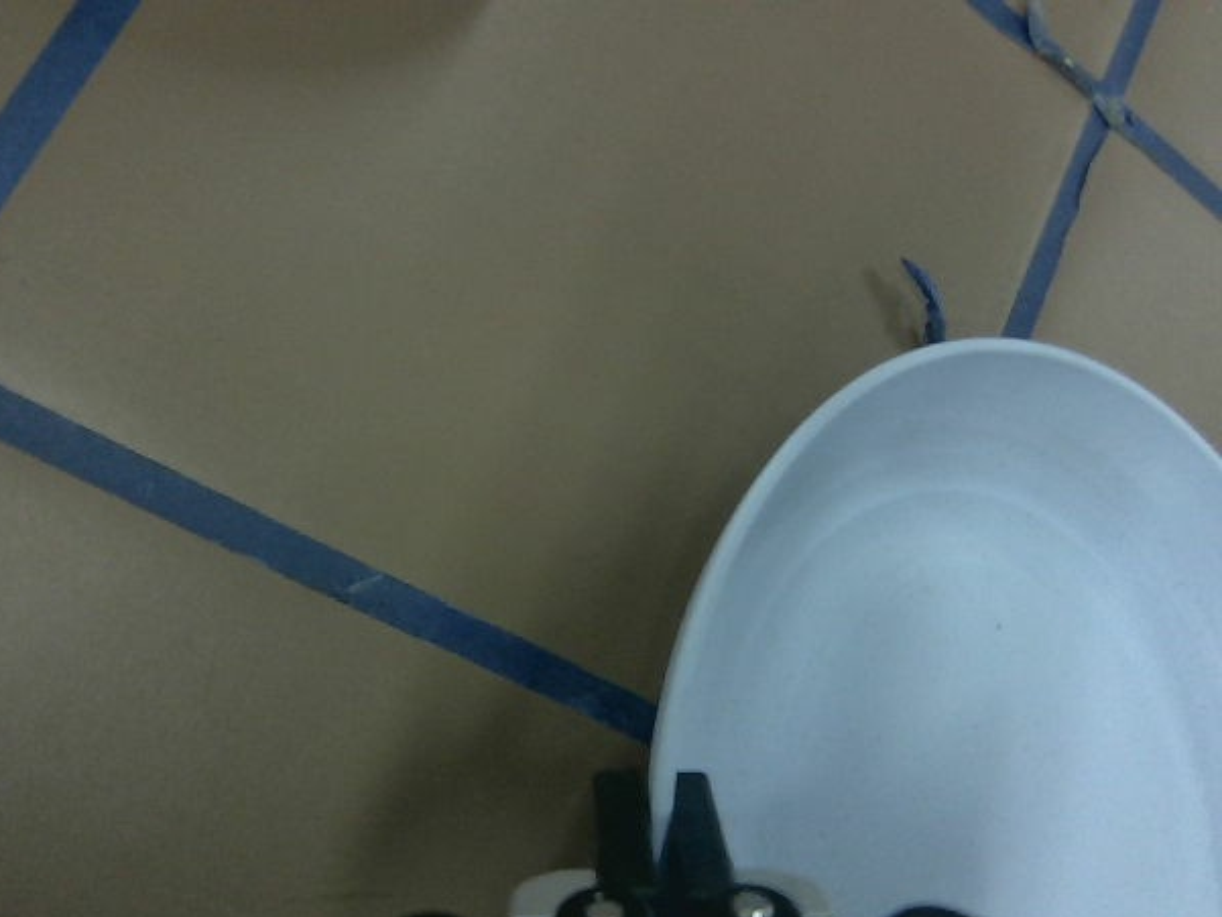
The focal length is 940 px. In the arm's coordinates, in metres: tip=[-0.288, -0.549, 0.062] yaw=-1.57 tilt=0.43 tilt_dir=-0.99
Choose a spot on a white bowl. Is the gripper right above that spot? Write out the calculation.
White bowl: at (944, 696)
Going straight down, the gripper lands at: (535, 770)
Error right in the image ≈ 0.083 m
Error up in the image ≈ 0.016 m
Image right, in the arm's axes = (cos(yaw), sin(yaw)) = (cos(-1.57), sin(-1.57)) = (0.001, -1.000)
Image up, in the arm's axes = (-sin(yaw), cos(yaw)) = (1.000, 0.001)
Move = error right × image right + error up × image up = 0.083 × (0.001, -1.000) + 0.016 × (1.000, 0.001) = (0.016, -0.083) m
Target = tip + move = (-0.288, -0.549) + (0.016, -0.083) = (-0.272, -0.632) m
Length of the move = √(0.016² + (-0.083)²) = 0.085 m
Lined up (within 0.02 m)? 0.085 ≥ 0.02, so no
